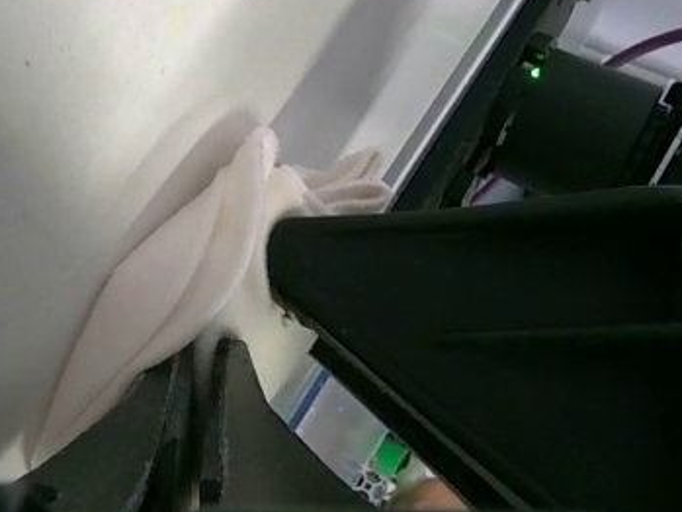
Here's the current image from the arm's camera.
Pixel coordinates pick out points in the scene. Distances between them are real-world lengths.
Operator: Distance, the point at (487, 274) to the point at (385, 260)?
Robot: Roughly 18 millimeters.
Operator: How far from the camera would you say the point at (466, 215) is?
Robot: Roughly 143 millimeters.
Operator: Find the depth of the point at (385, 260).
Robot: Roughly 145 millimeters.
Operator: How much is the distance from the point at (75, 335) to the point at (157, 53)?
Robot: Roughly 51 millimeters.
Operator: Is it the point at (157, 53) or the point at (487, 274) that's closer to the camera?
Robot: The point at (157, 53).
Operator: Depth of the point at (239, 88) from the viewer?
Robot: Roughly 143 millimeters.
